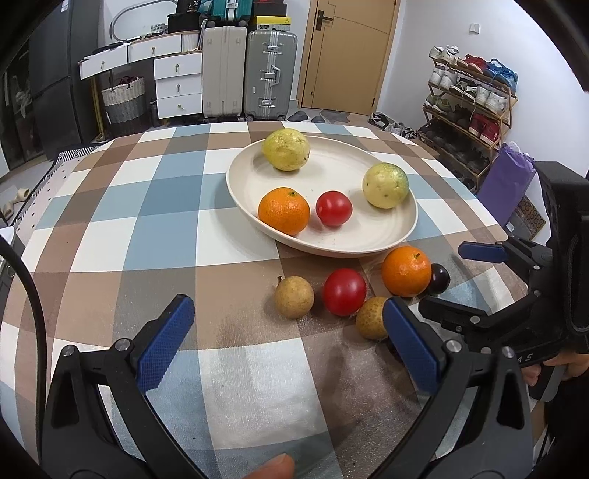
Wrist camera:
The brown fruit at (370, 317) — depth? 5.5in
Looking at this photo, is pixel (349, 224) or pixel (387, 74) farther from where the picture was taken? Pixel (387, 74)
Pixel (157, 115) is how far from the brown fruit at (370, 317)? 82.8in
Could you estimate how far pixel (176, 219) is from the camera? 8.4in
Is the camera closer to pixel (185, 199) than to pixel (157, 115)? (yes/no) Yes
